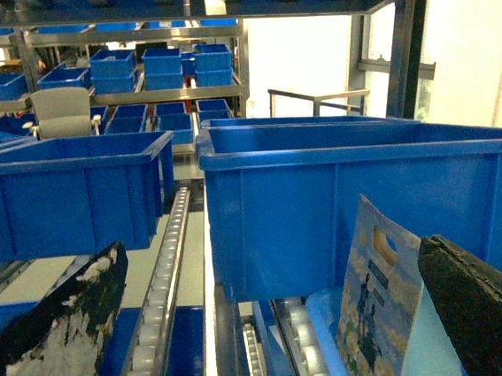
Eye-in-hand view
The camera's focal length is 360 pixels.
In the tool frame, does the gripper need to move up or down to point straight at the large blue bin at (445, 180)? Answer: Down
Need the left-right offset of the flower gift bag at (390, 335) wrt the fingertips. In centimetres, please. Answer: Right 9.3cm
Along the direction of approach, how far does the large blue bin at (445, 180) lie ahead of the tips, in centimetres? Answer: 25.8cm
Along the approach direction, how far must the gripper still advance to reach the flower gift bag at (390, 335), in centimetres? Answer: 7.6cm
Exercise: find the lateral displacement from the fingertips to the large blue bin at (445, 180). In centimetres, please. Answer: Right 21.8cm
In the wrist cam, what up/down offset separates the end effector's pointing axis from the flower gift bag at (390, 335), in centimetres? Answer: Down 15.1cm
